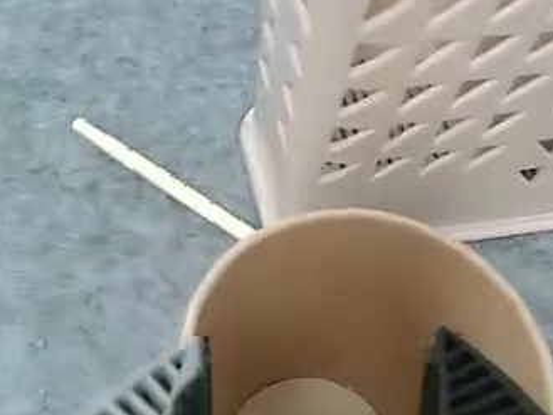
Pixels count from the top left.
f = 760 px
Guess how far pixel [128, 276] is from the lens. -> I'd estimate 0.240 meters.
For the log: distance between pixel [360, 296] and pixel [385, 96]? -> Approximately 0.054 meters.
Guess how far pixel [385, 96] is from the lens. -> Roughly 0.201 meters from the viewpoint.
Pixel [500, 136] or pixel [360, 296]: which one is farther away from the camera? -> Looks like pixel [500, 136].
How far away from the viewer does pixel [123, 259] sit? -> It's about 0.243 meters away.
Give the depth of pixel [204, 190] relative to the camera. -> The depth is 0.263 meters.
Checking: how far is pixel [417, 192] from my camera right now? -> Approximately 0.244 meters.
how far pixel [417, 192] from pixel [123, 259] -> Around 0.097 meters, point to point.
